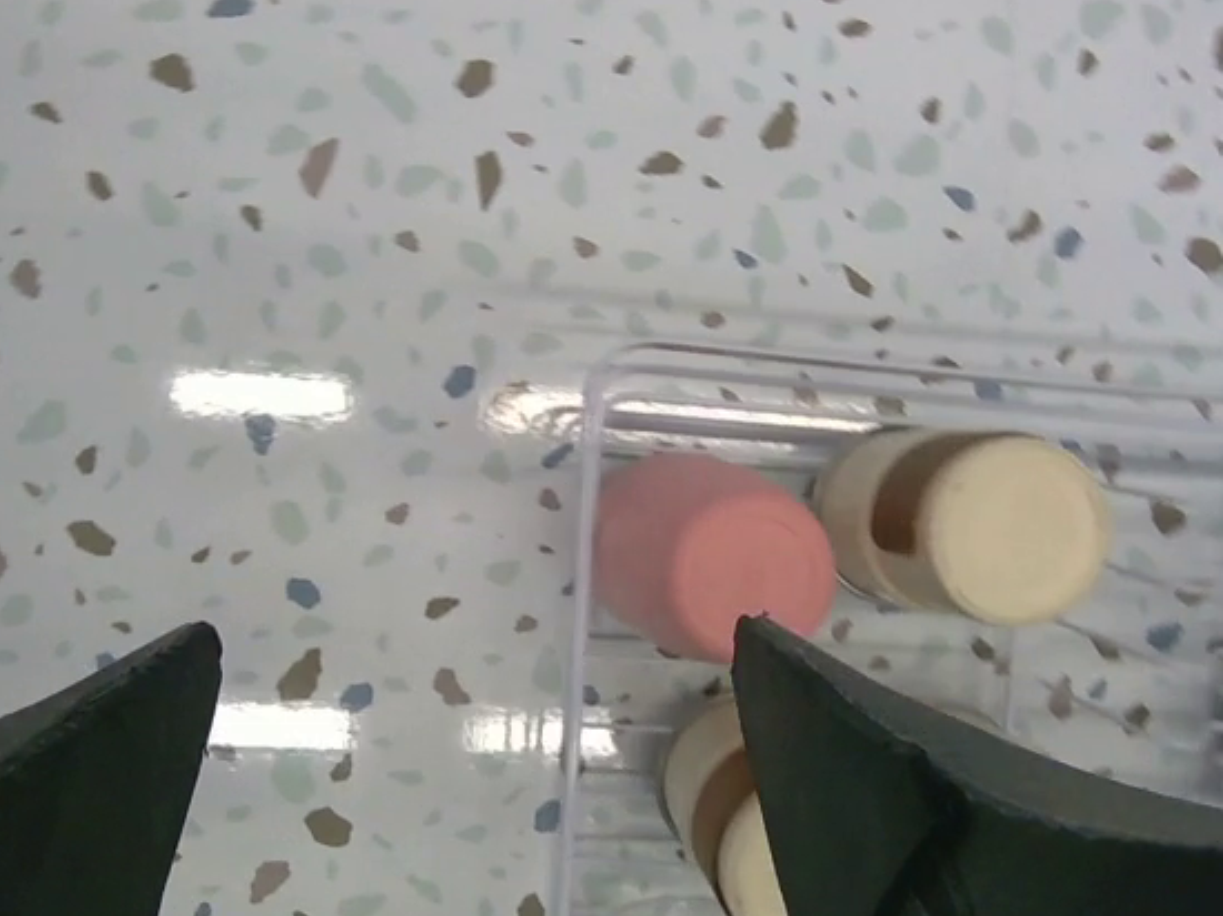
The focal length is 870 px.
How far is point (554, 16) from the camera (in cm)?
38.6
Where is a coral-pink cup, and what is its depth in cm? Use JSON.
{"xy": [706, 541], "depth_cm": 25.7}
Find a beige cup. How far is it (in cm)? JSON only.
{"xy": [983, 528], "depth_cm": 28.4}
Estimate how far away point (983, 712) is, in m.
0.401
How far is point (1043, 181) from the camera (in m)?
0.406
